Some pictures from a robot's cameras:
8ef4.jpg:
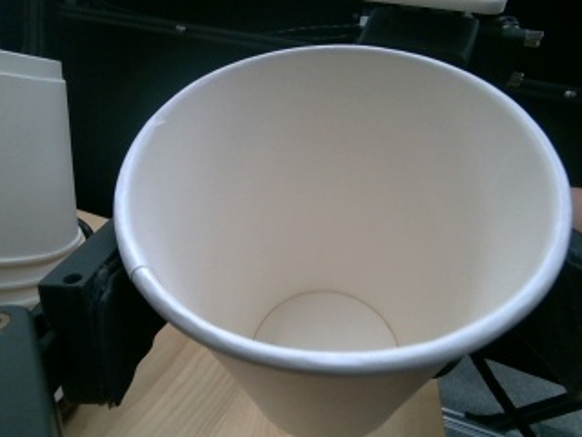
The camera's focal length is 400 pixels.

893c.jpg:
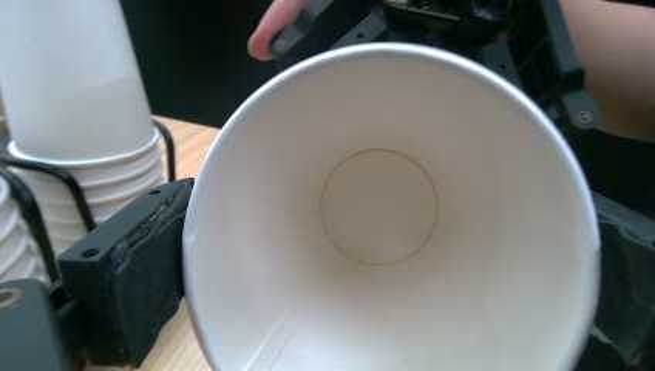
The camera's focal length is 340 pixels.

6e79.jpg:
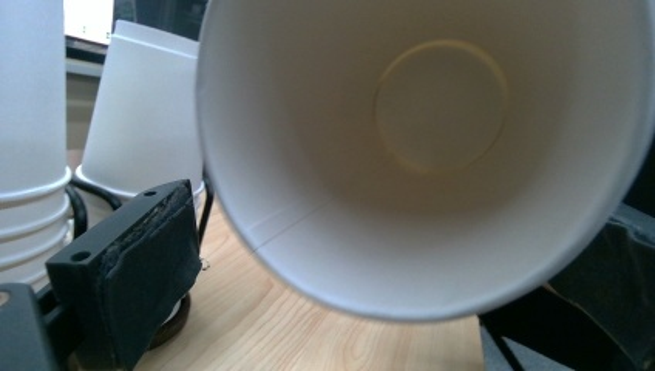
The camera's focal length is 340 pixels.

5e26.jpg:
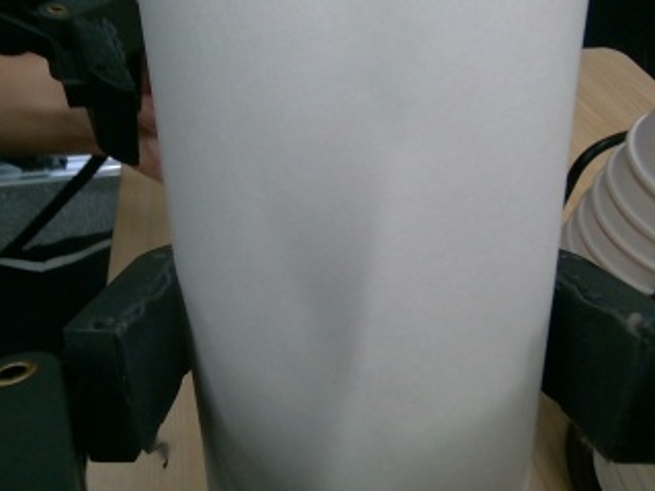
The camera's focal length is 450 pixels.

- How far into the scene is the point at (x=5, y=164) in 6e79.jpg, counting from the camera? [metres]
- 0.144 m
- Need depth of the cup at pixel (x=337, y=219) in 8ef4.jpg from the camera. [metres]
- 0.115 m
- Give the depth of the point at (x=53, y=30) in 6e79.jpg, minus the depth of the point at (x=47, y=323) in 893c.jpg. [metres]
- 0.108 m
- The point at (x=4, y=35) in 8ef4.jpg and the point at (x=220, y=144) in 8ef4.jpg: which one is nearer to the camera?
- The point at (x=220, y=144) in 8ef4.jpg
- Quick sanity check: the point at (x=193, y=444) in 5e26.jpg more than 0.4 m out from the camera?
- No
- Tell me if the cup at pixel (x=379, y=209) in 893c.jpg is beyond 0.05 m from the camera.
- Yes
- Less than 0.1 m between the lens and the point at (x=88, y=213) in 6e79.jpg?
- No
